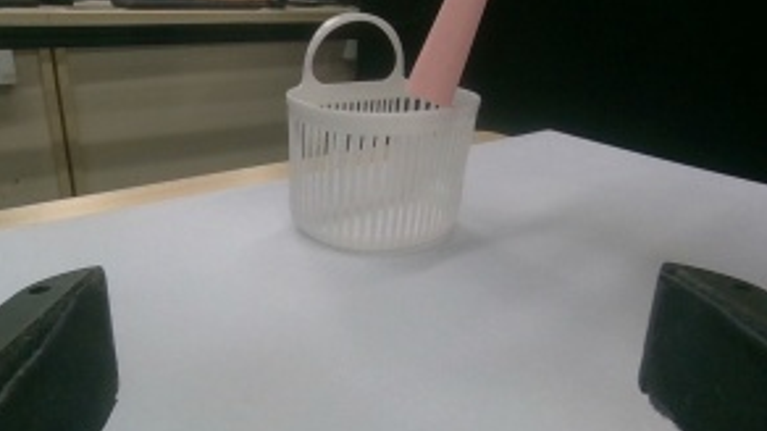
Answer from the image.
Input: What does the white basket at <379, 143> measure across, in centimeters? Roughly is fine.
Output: 12 cm or so.
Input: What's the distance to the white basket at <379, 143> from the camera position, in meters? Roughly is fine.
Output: It's about 0.34 m away.
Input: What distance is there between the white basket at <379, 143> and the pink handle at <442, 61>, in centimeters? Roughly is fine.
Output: Approximately 7 cm.
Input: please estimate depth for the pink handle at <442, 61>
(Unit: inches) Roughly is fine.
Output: It's about 14 in away.
